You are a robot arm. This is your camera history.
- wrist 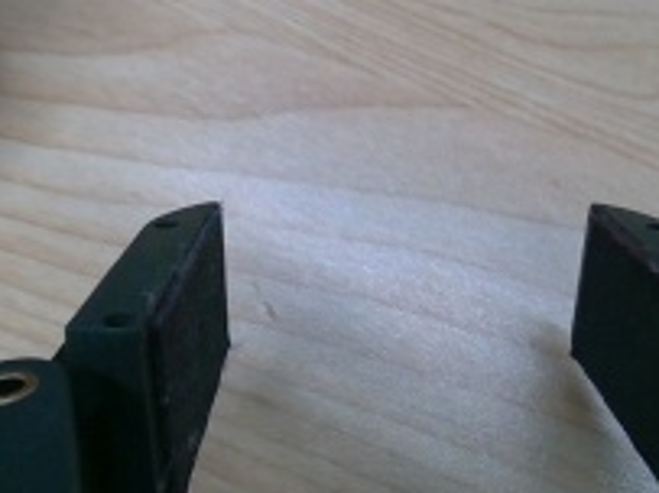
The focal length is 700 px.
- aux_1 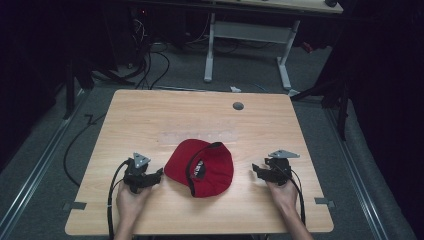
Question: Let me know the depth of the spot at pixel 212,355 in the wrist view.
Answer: Around 9.2 cm.

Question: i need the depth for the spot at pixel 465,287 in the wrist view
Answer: Around 12.0 cm.

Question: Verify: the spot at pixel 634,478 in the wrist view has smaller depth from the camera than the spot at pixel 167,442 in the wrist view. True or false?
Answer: False.

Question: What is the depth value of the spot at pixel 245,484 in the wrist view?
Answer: Around 10.8 cm.

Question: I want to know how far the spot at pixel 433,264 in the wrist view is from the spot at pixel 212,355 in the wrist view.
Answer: Around 4.6 cm.

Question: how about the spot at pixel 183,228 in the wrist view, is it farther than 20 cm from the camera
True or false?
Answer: False.

